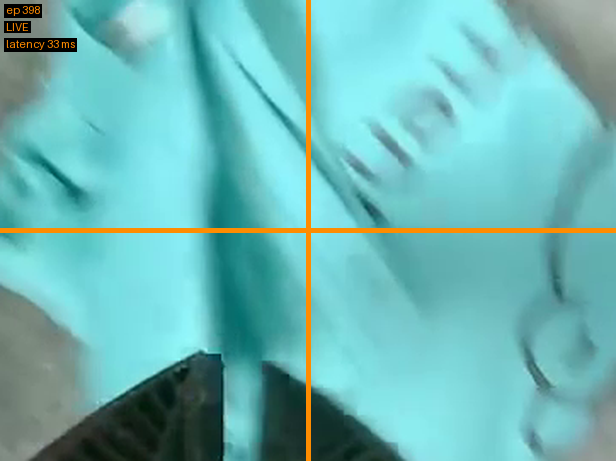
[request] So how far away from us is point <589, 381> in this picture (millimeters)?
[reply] Depth: 206 mm.
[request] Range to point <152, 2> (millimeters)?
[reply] Roughly 186 mm from the viewpoint.
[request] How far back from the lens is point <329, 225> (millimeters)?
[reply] Looks like 193 mm.
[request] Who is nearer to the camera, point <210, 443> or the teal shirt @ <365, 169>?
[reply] Point <210, 443> is in front.
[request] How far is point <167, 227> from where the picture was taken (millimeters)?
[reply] Looks like 192 mm.
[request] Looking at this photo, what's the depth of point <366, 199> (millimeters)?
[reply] It's roughly 195 mm from the lens.
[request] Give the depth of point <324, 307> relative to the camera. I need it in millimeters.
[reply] I'd say 198 mm.
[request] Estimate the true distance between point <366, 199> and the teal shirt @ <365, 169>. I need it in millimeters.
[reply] Somewhere around 8 mm.
